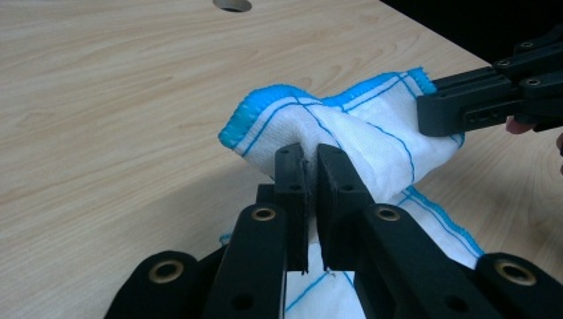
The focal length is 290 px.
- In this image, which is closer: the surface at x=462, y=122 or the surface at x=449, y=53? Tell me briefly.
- The surface at x=462, y=122, it seems.
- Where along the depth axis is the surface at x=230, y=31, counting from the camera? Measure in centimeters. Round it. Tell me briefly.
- About 32 cm.
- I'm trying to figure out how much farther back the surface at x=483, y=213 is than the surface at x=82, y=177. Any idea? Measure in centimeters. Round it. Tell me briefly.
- Approximately 4 cm.
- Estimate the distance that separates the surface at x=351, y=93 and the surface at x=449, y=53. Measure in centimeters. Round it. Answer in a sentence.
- They're about 33 cm apart.
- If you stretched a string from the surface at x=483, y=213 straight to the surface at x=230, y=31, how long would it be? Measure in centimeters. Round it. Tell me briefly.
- Approximately 30 cm.
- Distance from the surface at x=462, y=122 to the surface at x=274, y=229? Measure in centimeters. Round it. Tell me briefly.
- Somewhere around 13 cm.
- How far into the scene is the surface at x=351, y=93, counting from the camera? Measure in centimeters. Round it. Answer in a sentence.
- The camera is 15 cm from the surface at x=351, y=93.
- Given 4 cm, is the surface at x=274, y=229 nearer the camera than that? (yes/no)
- no
